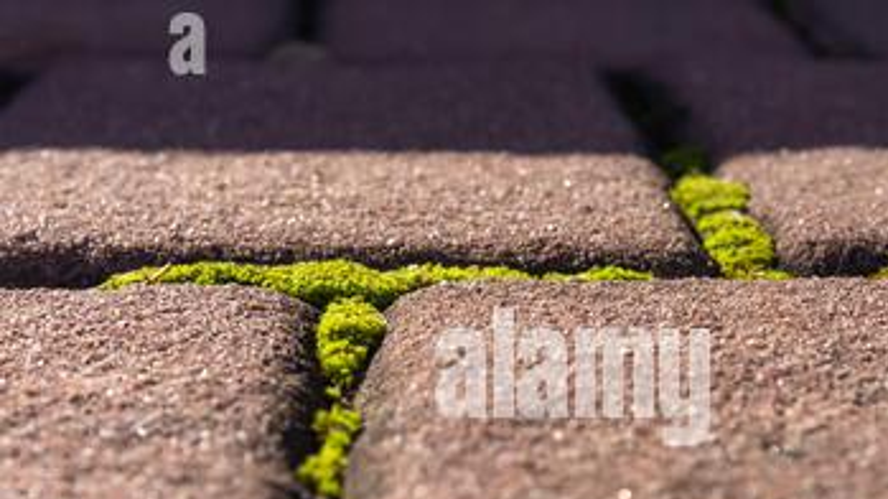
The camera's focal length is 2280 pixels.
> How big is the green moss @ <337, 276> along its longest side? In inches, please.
Around 4.1 inches.
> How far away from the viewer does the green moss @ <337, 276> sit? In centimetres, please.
Around 44.2 centimetres.
